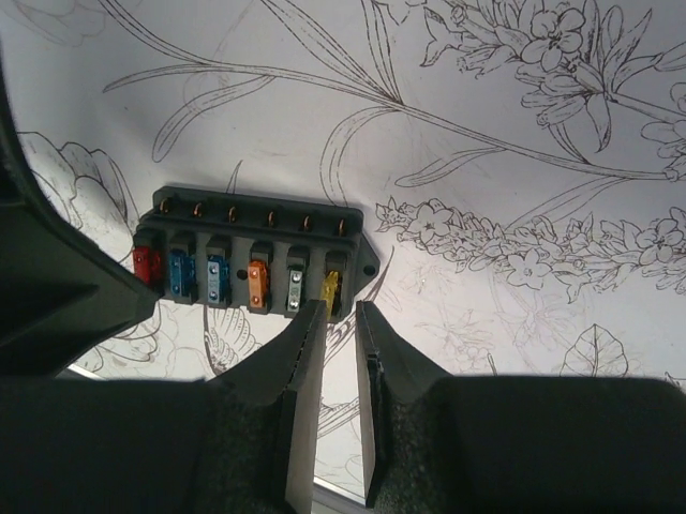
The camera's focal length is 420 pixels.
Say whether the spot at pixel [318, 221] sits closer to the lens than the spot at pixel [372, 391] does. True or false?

False

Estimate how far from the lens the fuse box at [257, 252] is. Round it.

17 centimetres

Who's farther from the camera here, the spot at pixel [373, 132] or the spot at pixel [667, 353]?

The spot at pixel [667, 353]

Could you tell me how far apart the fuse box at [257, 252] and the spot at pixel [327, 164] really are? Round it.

5 centimetres

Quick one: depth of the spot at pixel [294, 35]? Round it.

16 centimetres

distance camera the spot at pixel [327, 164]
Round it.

18 centimetres

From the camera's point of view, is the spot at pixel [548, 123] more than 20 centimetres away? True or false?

False

